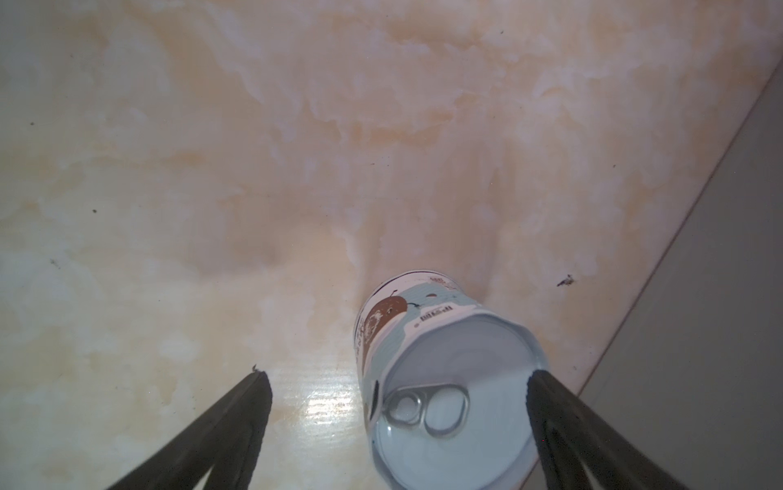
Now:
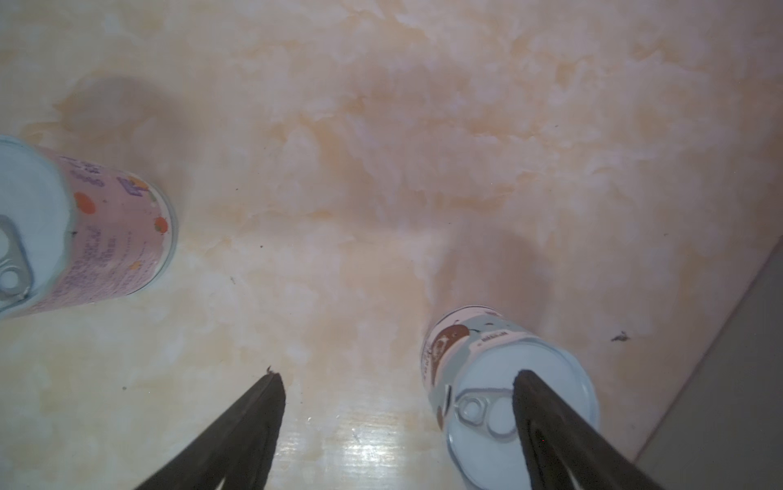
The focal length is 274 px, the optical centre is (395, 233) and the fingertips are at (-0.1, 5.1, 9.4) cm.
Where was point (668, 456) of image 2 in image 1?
[607, 393]
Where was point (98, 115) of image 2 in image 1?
out of view
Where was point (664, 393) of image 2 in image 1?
[603, 331]
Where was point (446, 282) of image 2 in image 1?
[373, 239]
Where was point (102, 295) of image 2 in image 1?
out of view
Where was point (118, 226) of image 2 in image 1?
out of view
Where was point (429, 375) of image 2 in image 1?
[361, 358]
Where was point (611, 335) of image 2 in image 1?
[557, 280]
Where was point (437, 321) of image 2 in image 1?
[371, 293]
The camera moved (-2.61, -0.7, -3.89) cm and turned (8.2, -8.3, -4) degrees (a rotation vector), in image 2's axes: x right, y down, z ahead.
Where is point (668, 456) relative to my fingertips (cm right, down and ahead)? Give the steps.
Match in image 1: (607, 393)
Lens distortion: small
With the camera's turn undone = (607, 393) rotated by (-8.2, 8.3, 4) degrees = (694, 502)
Disparity in y = 502 − 456 = 46 px
Pixels from centre = 502 − 233 = 269 px
Depth = (focal length × move down − pixels from centre × move ahead) ÷ disparity = (274 × (-0.7) − 269 × (-3.89)) ÷ 46 = (-191.8 − (-1046.41)) ÷ 46 = 854.61 ÷ 46 = 18.6 cm
Right of the camera ≈ 18.5 cm
Down from the camera ≈ 14.2 cm
Offset = (right, down, depth) − fingertips = (18.5, 14.2, 18.6) − (-0.1, 5.1, 9.4) = (18.6, 9.1, 9.2) cm
If I closed now, would that point be between the fingertips? no
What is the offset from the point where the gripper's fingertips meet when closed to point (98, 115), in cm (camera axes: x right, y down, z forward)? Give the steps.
Match in image 1: out of view, so can't triangulate
Estimated depth ≈ 17.0 cm
Right of the camera ≈ -18.5 cm
Down from the camera ≈ -6.8 cm
Offset = (right, down, depth) − fingertips = (-18.5, -6.8, 17.0) − (-0.1, 5.1, 9.4) = (-18.4, -11.9, 7.6) cm
If I closed now, would that point be between the fingertips? no
